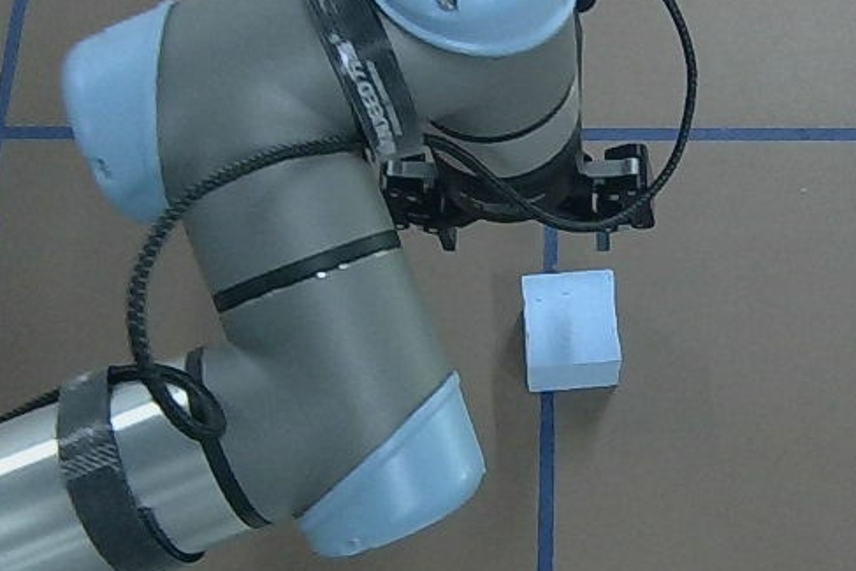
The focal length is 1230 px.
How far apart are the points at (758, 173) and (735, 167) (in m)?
0.017
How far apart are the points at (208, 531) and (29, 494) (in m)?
0.064
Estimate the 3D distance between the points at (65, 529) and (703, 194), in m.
0.545
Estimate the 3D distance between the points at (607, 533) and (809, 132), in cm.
32.8
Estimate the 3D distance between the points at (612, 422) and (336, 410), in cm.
39.4
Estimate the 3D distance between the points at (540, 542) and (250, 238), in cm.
40.3
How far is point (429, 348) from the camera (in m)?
0.467
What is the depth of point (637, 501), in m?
0.804
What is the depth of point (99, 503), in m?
0.442
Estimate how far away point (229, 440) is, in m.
0.445
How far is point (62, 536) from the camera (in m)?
0.444
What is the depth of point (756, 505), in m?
0.802
